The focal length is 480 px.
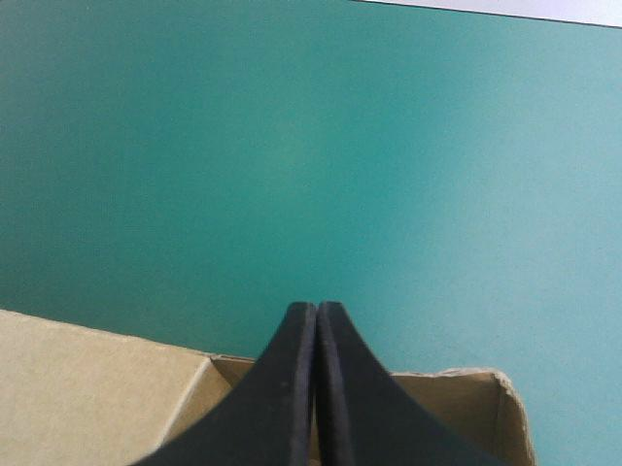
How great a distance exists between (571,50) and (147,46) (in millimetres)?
432

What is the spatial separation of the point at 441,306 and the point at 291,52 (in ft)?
0.94

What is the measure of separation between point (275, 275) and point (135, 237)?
0.486 feet

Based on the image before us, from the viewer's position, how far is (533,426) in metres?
0.29

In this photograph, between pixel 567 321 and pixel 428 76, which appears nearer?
pixel 567 321

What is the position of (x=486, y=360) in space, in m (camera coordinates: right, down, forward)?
(0.116, 0.099, 0.317)

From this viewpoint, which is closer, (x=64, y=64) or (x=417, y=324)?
(x=417, y=324)

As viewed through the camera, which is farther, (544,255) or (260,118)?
(260,118)

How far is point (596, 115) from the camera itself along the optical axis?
360 millimetres

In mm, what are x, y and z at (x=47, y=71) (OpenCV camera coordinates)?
(-316, -168, 583)

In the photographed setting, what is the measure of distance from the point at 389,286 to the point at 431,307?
34mm

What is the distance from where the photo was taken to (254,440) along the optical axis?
0.212 ft

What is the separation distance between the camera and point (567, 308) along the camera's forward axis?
0.31 m

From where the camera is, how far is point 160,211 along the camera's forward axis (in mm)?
450

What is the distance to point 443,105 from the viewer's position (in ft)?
1.33

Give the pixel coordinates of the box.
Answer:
[86, 379]

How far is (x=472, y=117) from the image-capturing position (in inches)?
15.39

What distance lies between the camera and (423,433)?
0.07 m
